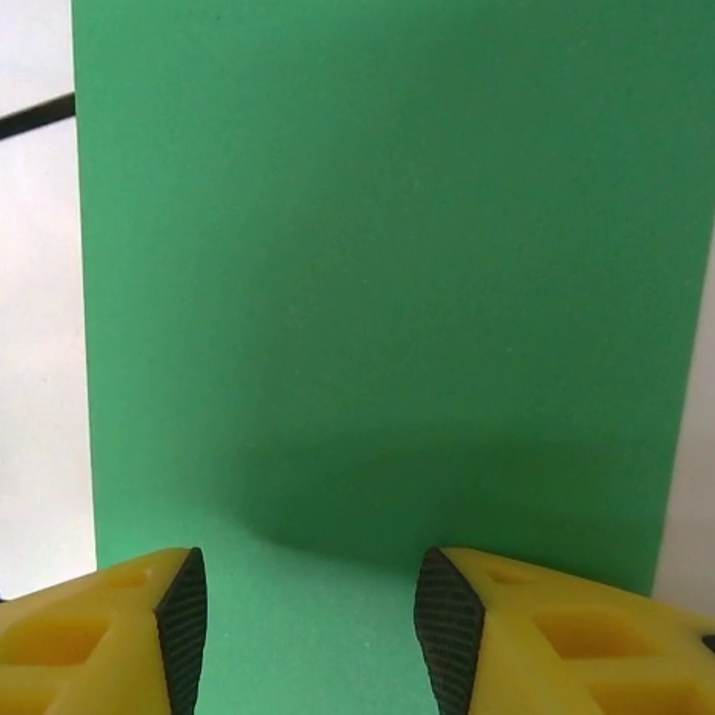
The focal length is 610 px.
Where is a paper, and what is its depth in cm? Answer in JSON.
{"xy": [414, 285], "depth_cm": 8.6}
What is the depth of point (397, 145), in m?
0.083
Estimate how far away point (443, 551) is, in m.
0.085
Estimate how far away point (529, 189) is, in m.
0.077
